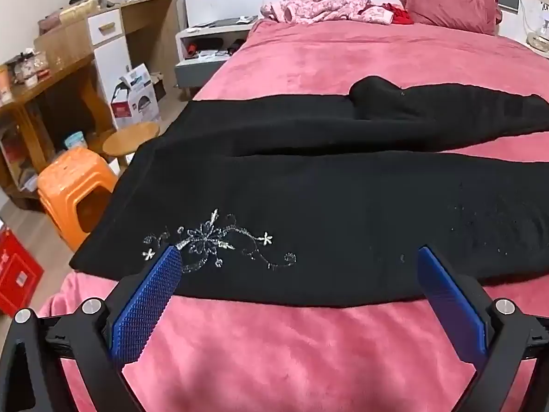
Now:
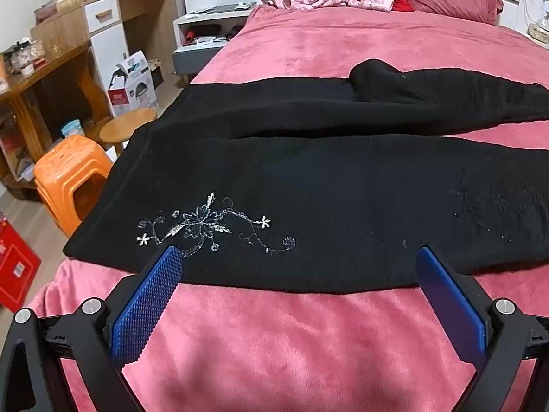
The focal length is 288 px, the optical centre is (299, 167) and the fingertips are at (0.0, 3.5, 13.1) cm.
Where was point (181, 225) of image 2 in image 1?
[186, 241]
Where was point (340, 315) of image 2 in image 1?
[339, 327]
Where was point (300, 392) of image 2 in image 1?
[301, 401]
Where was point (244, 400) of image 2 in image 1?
[246, 408]
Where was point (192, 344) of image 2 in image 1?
[196, 355]
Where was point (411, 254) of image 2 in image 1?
[410, 265]
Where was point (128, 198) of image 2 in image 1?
[133, 213]
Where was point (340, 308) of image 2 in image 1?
[339, 321]
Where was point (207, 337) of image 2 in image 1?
[211, 349]
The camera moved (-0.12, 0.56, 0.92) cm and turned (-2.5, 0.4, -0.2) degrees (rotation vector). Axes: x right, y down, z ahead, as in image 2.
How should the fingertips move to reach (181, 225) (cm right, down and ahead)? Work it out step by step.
Match in image 1: (186, 241)
Lens distortion: small
Without the rotation = (186, 241) rotated by (2.5, -0.4, 0.2) degrees = (185, 228)
Shift in x = 185 − 181 = 4 px, too small to triangulate
Depth by eye ≈ 25.5 cm
Right of the camera ≈ -11.3 cm
Down from the camera ≈ 5.6 cm
Offset = (right, down, depth) − fingertips = (-11.3, 5.6, 25.5) − (0.0, 3.5, 13.1) = (-11.3, 2.1, 12.4) cm
Between the fingers? no
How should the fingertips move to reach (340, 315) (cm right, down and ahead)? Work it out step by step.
Match in image 1: (339, 327)
Lens distortion: too large to triangulate
Depth by eye ≈ 20.0 cm
Right of the camera ≈ 3.1 cm
Down from the camera ≈ 11.5 cm
Offset = (right, down, depth) − fingertips = (3.1, 11.5, 20.0) − (0.0, 3.5, 13.1) = (3.1, 8.0, 6.9) cm
Between the fingers? no
